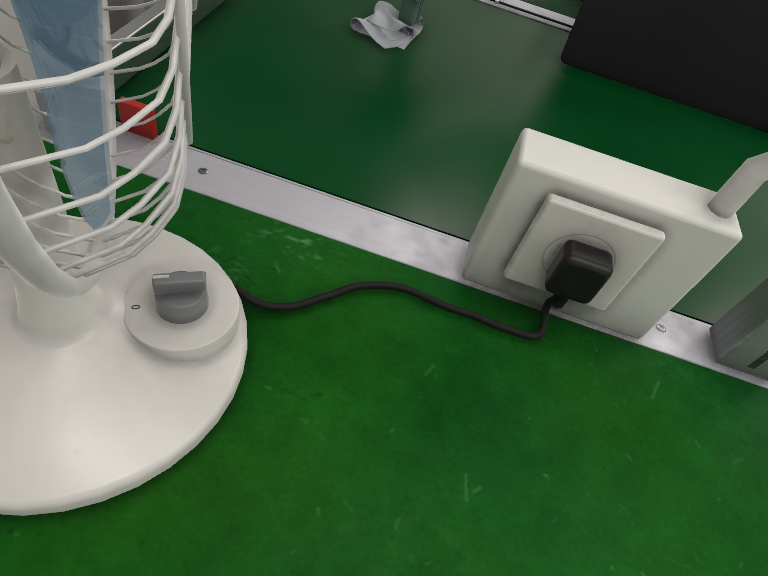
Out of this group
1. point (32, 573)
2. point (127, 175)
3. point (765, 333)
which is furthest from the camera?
point (765, 333)

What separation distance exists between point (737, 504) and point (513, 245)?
237mm

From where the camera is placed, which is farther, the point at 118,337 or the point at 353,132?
the point at 353,132

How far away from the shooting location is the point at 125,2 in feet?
5.644

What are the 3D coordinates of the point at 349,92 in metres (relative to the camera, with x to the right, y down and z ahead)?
(-0.038, -0.217, 0.608)

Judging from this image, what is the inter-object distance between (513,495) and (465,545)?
0.047 meters

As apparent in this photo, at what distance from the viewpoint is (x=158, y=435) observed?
1.008ft

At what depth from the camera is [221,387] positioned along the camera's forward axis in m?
0.336

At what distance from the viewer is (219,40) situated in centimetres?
61.9

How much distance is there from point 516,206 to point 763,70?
59.3cm

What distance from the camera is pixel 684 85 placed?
759 millimetres

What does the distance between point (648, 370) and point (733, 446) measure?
78 mm

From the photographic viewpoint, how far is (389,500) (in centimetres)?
33.0

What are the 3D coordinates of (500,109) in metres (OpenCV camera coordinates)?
(0.139, -0.214, 0.654)

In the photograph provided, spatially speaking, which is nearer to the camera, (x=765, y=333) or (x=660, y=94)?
(x=765, y=333)

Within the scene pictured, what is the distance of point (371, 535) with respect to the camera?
0.315 m

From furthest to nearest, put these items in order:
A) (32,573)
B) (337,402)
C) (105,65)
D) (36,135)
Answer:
(337,402), (32,573), (36,135), (105,65)

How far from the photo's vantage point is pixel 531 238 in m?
0.394

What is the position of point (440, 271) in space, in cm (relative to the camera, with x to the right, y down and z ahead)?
(4.8, -1.4, 46.0)

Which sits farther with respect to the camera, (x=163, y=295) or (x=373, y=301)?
(x=373, y=301)

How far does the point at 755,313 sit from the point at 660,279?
0.307ft

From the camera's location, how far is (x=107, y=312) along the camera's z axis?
1.064 ft

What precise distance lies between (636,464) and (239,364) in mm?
281
